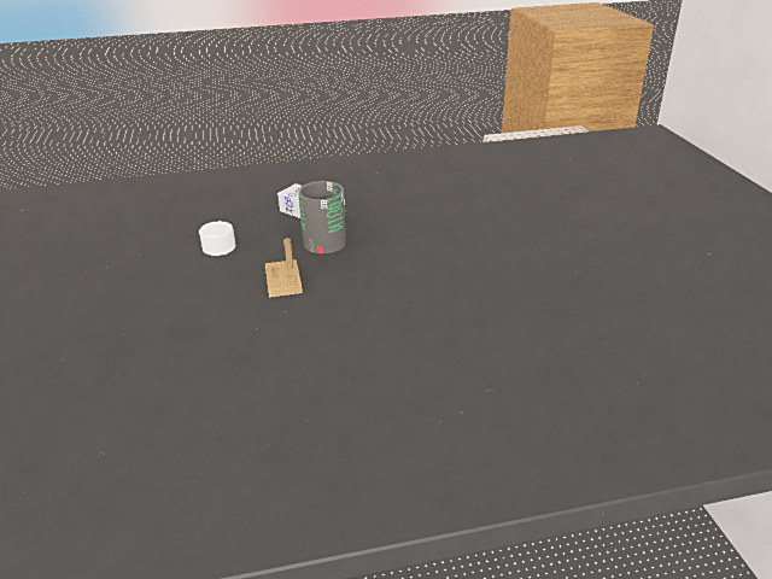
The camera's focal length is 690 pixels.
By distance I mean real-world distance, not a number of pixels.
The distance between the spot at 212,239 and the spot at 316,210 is 14.5 centimetres.
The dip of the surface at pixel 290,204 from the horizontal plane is 89°.
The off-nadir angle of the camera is 57°.
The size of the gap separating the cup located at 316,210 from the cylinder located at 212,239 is 9.2 centimetres.
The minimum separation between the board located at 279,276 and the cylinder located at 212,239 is 7.3 centimetres.
